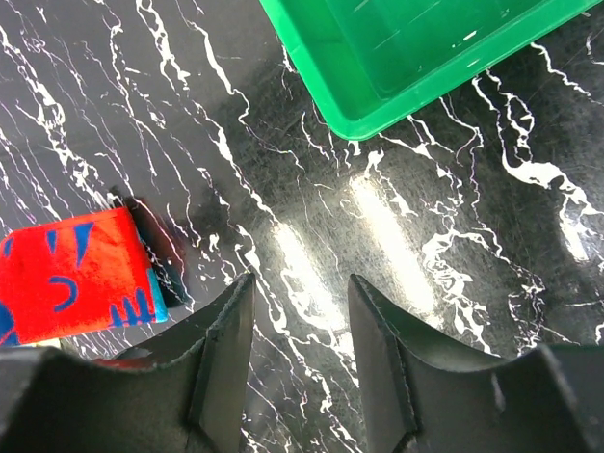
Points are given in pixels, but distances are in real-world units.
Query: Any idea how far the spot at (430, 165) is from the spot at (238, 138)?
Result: 160 millimeters.
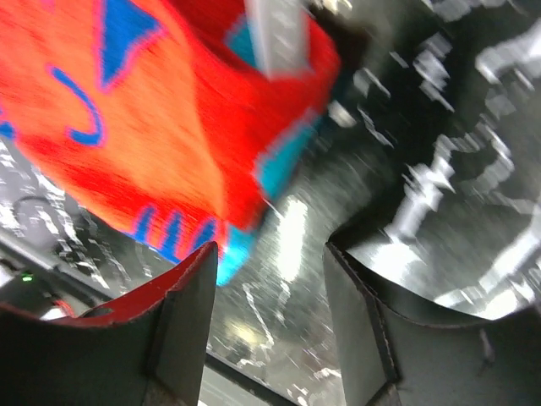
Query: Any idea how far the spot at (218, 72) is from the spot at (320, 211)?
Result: 70 millimeters.
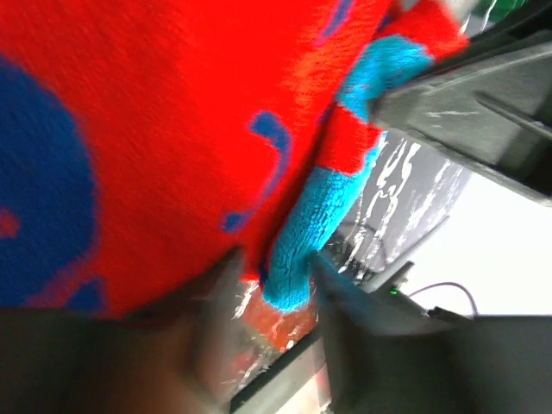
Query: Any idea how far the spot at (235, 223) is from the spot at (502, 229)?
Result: 711 millimeters.
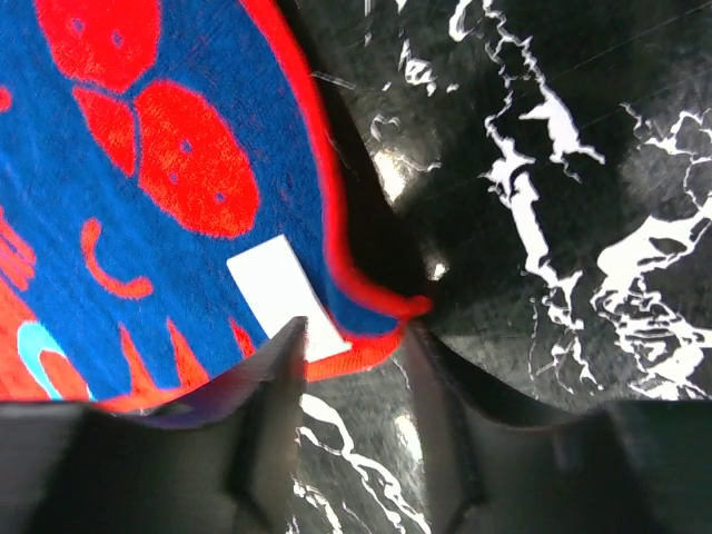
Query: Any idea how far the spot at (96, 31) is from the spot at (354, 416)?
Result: 171 millimeters.
